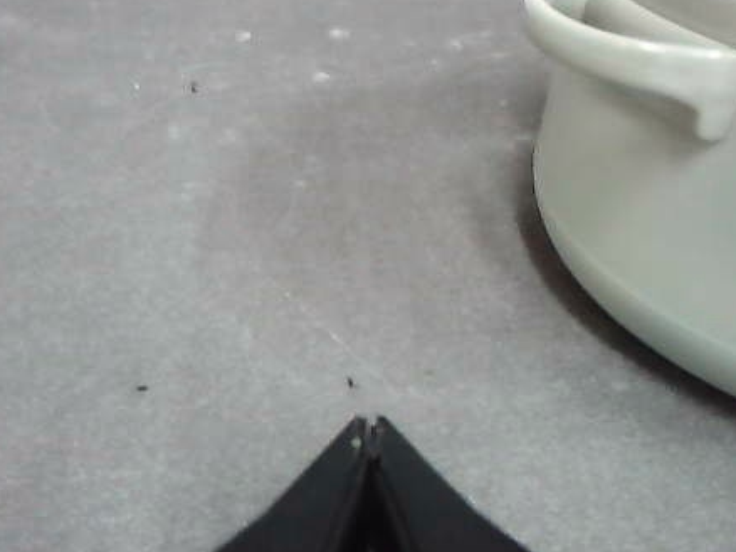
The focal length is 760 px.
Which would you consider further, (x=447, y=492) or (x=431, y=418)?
(x=431, y=418)

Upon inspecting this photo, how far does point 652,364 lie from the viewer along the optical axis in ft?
0.907

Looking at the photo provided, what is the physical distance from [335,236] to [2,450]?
156 mm

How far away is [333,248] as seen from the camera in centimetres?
32.9

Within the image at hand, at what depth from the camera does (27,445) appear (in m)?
0.244

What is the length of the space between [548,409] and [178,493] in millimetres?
124

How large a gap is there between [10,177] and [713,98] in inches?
12.27

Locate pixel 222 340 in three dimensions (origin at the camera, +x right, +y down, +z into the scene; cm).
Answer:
(-5.4, 2.4, 28.3)

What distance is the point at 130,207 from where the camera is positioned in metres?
0.351

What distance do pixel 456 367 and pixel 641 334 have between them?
0.212 feet

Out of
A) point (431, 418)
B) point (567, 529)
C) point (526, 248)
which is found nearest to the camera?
point (567, 529)

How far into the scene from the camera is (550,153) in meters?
0.295

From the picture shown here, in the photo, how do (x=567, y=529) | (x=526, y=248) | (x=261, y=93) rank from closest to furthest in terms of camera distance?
1. (x=567, y=529)
2. (x=526, y=248)
3. (x=261, y=93)

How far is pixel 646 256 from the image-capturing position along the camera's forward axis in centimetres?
24.5

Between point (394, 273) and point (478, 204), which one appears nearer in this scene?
point (394, 273)

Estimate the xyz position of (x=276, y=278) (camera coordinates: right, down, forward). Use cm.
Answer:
(-3.8, 0.1, 31.3)

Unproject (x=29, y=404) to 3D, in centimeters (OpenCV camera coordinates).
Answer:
(-11.3, 4.3, 25.6)

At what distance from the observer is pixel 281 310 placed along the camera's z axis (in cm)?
29.6

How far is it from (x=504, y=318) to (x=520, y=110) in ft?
0.597

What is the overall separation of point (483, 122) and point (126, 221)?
7.84 inches

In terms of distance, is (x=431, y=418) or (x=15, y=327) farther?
(x=15, y=327)

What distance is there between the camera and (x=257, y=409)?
25.7 centimetres

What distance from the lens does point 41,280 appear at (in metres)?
0.309
